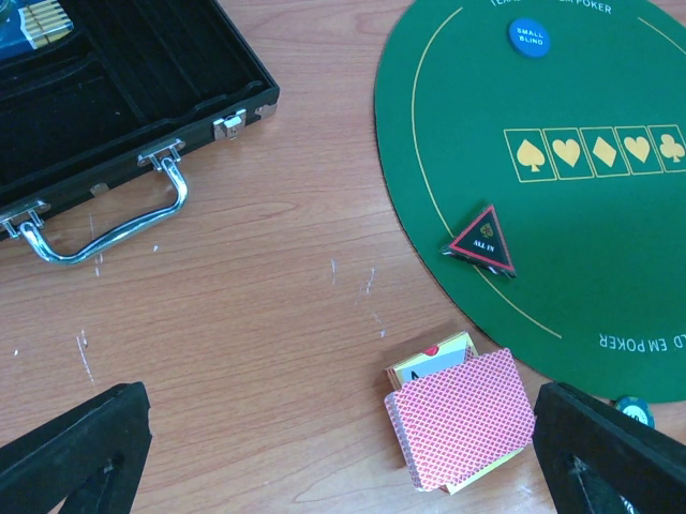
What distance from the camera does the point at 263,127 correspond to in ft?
1.123

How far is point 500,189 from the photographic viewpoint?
0.377 metres

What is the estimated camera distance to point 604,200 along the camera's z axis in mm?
401

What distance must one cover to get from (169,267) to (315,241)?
0.108m

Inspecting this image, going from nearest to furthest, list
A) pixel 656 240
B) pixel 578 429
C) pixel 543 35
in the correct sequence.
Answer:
pixel 578 429 → pixel 656 240 → pixel 543 35

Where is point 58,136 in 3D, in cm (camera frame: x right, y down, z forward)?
(-19.8, -8.6, 29.2)

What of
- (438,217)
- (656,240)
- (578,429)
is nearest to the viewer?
(578,429)

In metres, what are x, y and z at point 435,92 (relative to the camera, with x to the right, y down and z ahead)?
(0.091, -0.156, 0.391)

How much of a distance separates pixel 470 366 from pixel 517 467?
9.5 cm

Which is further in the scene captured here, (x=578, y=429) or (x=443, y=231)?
(x=443, y=231)

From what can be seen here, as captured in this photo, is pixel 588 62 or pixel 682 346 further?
pixel 588 62

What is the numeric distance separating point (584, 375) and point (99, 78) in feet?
1.468

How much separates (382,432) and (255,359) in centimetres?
10.3

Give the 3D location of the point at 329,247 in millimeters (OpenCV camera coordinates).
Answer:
(-7, -9, 327)

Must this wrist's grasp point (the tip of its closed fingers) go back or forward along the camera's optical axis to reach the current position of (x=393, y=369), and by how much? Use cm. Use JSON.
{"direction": "forward", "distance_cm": 19.8}

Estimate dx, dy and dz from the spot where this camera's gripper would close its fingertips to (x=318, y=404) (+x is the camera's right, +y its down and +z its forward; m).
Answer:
(-0.015, 0.067, 0.197)

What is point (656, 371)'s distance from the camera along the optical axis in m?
0.361

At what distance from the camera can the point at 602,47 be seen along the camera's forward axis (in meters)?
0.463

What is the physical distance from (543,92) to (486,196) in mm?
148

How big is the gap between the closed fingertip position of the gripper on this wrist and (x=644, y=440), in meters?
0.056

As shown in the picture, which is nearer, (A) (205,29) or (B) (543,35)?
(A) (205,29)

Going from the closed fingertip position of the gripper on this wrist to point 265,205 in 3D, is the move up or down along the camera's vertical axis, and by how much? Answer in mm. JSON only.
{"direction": "up", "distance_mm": 76}

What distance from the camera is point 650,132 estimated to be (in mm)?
442

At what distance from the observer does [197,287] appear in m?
0.296

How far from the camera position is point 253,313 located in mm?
300

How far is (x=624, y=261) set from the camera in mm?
386

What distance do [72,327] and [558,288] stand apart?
1.234 ft
